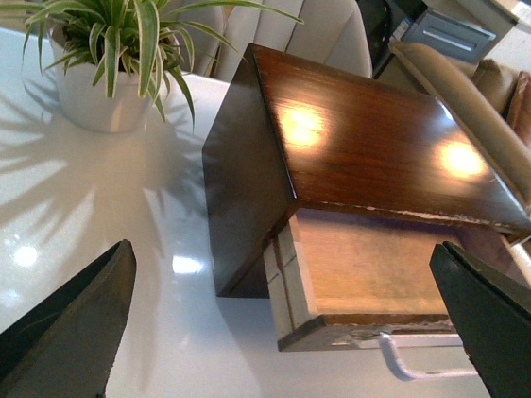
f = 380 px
The gripper's remaining advance to be level with the drawer at pixel column 357, row 274 is 22.7 cm.
To point right at the handle at pixel column 394, row 358, I need to shift 12.0 cm right and 22.4 cm down.
Distance from the claw tips to the potted spider plant at pixel column 111, row 47 is estimated at 35.6 cm.
